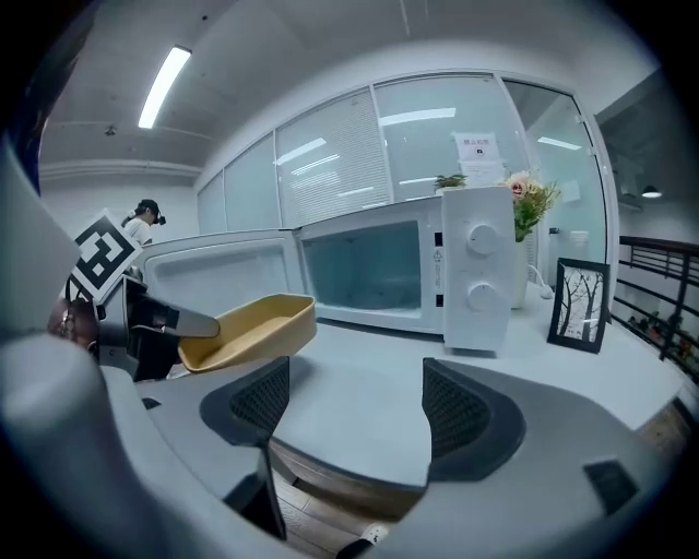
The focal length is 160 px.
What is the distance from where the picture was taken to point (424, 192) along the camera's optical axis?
1.03 meters

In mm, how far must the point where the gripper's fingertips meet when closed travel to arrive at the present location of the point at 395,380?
155

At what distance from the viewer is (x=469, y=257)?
197 mm

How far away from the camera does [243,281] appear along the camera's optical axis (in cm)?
31.3

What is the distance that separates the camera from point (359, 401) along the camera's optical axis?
184 mm

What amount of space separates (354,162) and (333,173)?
7.74 inches

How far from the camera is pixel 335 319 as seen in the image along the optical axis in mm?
399

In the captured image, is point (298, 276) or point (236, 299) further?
point (298, 276)

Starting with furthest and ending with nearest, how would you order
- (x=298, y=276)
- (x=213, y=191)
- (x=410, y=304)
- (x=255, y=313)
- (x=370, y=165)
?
(x=213, y=191)
(x=370, y=165)
(x=298, y=276)
(x=410, y=304)
(x=255, y=313)

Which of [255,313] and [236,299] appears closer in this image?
[255,313]

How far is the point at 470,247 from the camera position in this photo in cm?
19.4

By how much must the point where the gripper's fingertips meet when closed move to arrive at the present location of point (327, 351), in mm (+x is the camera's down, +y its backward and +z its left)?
(87, -197, 39)

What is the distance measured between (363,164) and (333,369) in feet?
4.54

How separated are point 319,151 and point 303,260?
1.38m

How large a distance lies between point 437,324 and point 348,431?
0.22 m

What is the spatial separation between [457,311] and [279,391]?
0.25 m

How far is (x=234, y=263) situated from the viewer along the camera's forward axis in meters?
0.30

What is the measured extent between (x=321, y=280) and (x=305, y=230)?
14.9 centimetres

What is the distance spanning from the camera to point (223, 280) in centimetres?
28.0

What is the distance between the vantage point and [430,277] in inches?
10.39

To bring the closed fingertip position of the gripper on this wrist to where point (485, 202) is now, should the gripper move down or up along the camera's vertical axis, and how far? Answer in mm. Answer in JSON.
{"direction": "up", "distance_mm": 154}

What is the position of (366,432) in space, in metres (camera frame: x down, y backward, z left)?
(0.165, -0.139, -0.017)

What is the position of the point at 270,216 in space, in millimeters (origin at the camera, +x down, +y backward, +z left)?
(-661, -1583, 850)

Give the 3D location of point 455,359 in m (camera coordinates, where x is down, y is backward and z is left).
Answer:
(0.129, -0.222, -0.168)

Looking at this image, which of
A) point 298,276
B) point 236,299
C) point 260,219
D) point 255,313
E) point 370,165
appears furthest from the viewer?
point 260,219

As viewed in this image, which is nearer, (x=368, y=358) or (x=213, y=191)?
(x=368, y=358)

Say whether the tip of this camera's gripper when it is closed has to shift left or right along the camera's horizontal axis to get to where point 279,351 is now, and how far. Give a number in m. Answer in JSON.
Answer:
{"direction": "left", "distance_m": 0.069}
